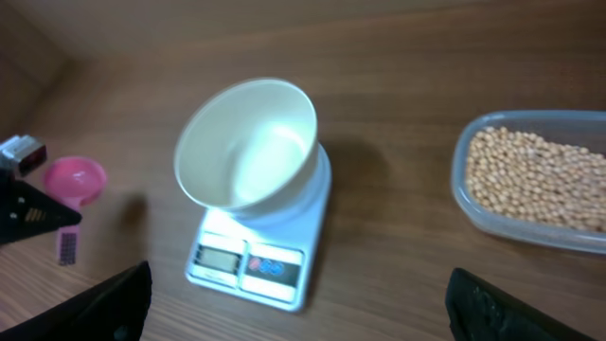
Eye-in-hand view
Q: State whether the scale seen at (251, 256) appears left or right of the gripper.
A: Left
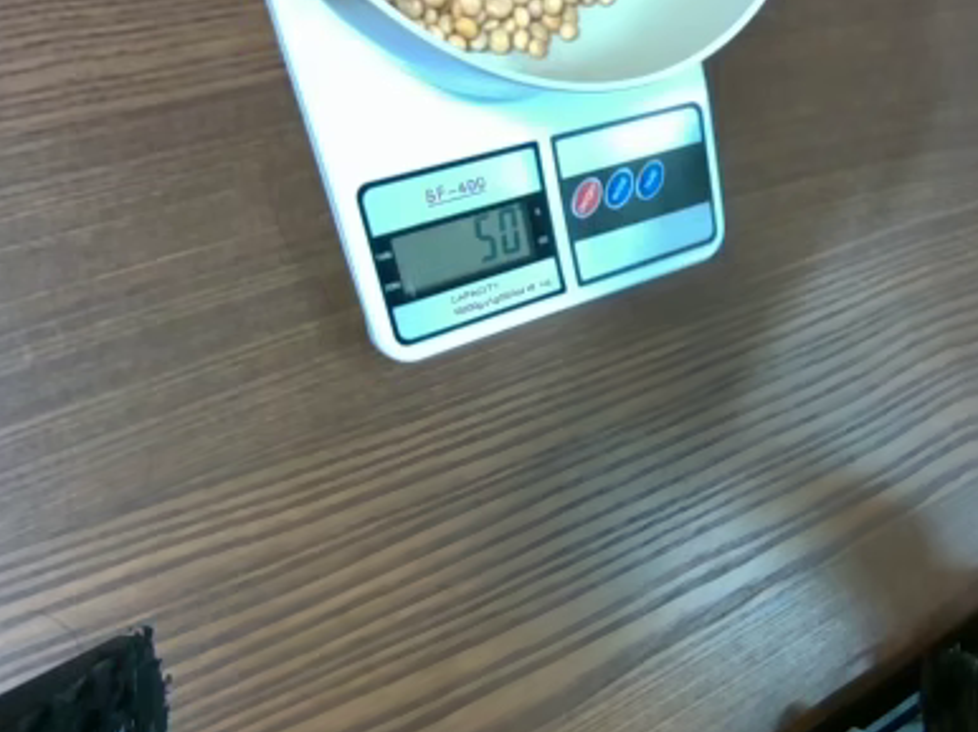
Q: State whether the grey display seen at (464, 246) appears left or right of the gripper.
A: Left
